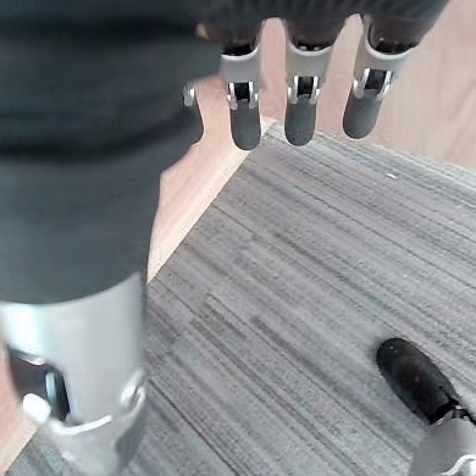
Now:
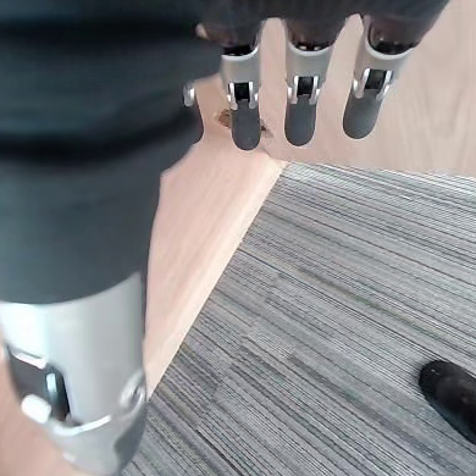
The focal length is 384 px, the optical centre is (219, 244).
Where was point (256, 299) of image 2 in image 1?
[226, 259]
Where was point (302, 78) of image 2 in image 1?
on the gripper
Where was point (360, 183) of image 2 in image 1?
[347, 155]
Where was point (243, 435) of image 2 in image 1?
[197, 389]
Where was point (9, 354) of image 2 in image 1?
on the gripper
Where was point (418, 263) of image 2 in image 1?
[392, 241]
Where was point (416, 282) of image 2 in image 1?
[388, 261]
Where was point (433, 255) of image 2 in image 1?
[409, 236]
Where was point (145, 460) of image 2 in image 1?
hidden
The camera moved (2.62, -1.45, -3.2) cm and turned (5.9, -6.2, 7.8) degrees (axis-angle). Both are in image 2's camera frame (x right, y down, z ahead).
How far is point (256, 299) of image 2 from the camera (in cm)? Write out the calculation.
In image 1: (226, 259)
Lens distortion: small
With the camera's turn undone = (226, 259) rotated by (-5.9, 6.2, -7.8) degrees = (273, 295)
Disparity in x = 273 - 256 = 17 px
Pixels from centre = 273 - 219 = 54 px
Depth = (focal length * move right - pixels from centre * move ahead) / disparity = (384 * 2.62 - 54 * (-3.2)) / 17 = (1006.08 - (-172.8)) / 17 = 1178.88 / 17 = 69.3 cm
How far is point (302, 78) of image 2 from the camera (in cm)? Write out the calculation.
In image 1: it moves with the camera, so can't triangulate
Estimated depth ≈ 15.6 cm
